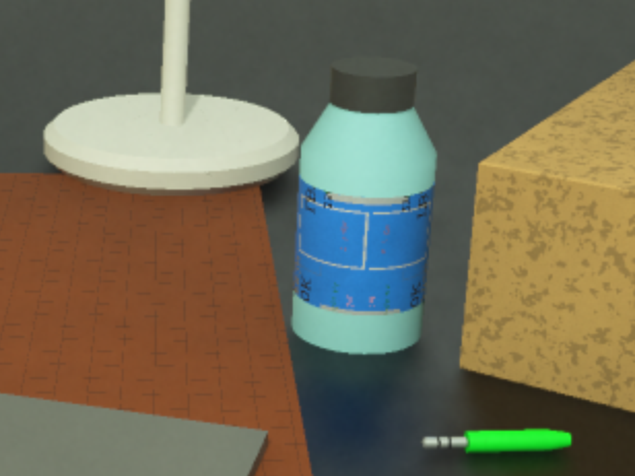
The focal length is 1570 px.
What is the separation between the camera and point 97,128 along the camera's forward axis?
0.750m

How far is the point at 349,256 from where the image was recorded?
0.558 metres

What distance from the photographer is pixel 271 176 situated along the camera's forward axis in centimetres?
73.5

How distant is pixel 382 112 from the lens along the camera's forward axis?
1.802 ft

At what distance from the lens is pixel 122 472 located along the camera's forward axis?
0.458m

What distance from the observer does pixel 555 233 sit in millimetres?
532

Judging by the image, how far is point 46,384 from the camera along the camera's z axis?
20.61 inches

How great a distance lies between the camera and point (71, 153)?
0.723 meters

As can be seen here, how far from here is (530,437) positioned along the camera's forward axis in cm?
50.4
